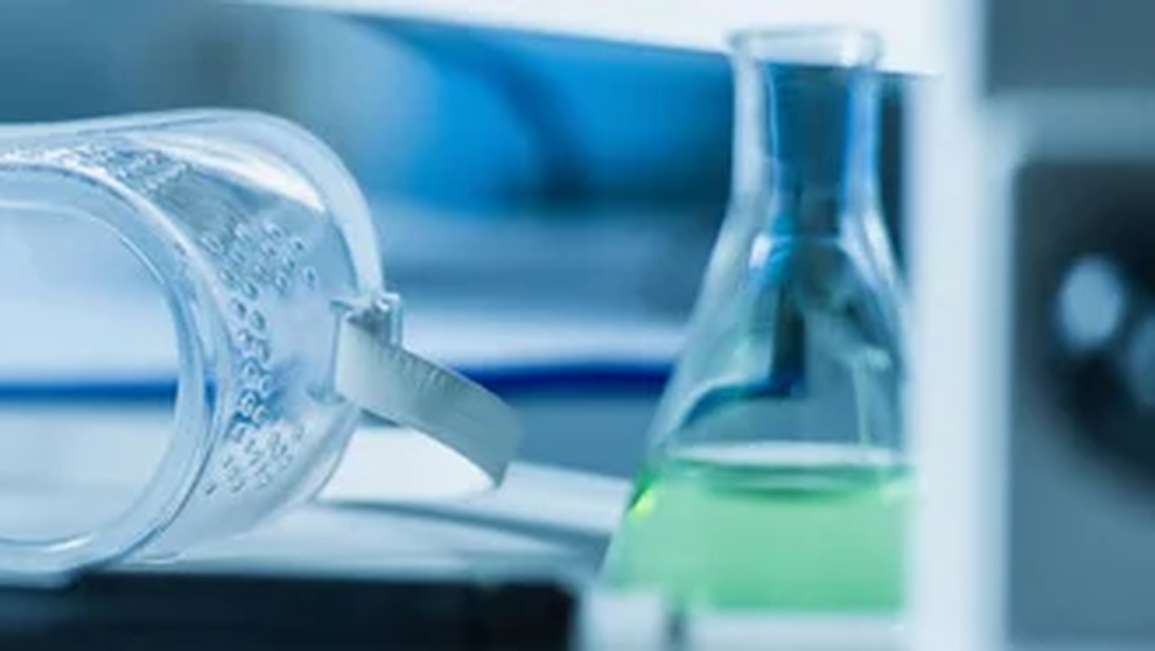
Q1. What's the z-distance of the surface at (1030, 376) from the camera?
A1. Approximately 70.7 centimeters.

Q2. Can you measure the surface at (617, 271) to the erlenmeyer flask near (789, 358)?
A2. Approximately 27.0 centimeters.

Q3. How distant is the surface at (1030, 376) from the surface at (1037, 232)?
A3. Approximately 2.1 centimeters.

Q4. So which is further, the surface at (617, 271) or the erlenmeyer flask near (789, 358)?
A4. The surface at (617, 271).

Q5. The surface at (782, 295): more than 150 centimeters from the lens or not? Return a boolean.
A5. False

